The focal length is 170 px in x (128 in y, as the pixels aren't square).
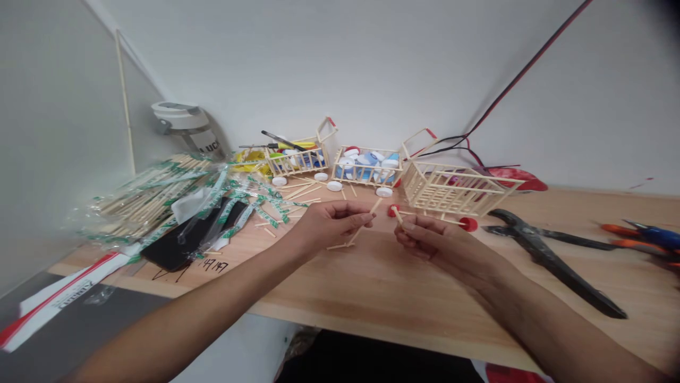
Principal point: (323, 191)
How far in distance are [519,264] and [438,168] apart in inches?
9.27

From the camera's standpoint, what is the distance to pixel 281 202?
0.34 meters

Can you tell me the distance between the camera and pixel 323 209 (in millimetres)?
226

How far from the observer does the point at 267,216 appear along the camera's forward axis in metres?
0.32

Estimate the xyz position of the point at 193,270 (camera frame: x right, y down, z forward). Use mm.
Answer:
(-193, 156, 250)

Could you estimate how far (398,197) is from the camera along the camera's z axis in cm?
36.8

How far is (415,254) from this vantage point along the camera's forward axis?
225 mm

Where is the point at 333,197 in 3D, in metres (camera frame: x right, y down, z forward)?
(0.023, 0.017, 0.363)

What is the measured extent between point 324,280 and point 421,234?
0.509 feet

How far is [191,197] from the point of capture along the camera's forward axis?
30.4 cm

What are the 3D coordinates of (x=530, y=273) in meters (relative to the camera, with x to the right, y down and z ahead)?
(0.308, 0.160, 0.250)

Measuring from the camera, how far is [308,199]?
1.170 feet

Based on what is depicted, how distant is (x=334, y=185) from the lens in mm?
353

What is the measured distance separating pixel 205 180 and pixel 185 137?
15.0cm

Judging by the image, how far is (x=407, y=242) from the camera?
0.22m

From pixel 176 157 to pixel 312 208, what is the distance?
0.34 m

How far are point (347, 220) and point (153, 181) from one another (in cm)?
35.7
